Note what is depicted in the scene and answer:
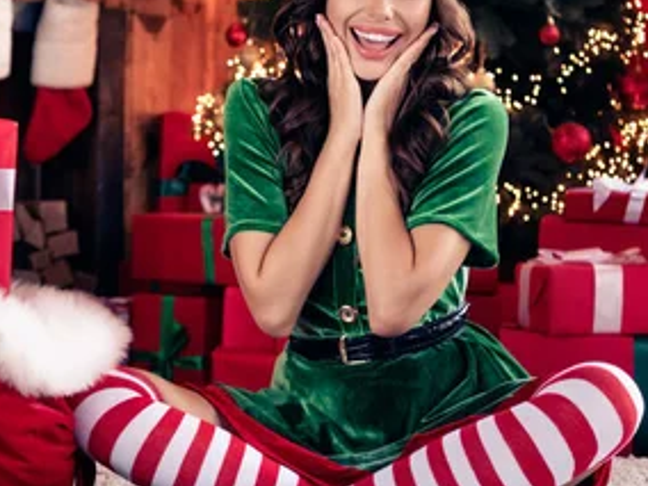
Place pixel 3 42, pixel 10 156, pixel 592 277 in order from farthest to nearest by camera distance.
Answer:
pixel 3 42 → pixel 592 277 → pixel 10 156

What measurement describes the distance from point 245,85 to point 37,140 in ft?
7.49

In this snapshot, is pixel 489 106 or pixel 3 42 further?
pixel 3 42

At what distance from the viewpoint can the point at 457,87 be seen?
2.24 meters

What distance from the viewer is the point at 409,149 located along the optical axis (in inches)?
86.7

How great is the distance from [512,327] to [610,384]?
1.17m

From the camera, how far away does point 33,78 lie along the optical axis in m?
4.36

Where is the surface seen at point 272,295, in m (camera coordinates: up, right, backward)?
(-0.08, -0.08, -2.17)

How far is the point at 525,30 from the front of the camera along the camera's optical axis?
413cm

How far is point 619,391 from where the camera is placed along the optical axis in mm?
2049

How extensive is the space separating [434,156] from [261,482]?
0.54 meters

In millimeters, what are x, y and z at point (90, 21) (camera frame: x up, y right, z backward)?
(674, -710, -4411)

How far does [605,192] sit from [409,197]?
1.44 meters

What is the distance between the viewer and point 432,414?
2.20m

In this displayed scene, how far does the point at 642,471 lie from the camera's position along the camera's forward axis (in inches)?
116

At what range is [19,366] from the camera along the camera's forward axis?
6.39 feet

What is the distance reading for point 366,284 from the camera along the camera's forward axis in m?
2.15

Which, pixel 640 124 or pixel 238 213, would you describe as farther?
pixel 640 124

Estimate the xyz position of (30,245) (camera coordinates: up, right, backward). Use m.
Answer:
(-0.01, -0.90, -4.45)

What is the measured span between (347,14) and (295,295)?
44 centimetres

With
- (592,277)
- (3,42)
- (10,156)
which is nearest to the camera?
(10,156)

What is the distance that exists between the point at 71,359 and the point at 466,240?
0.59m
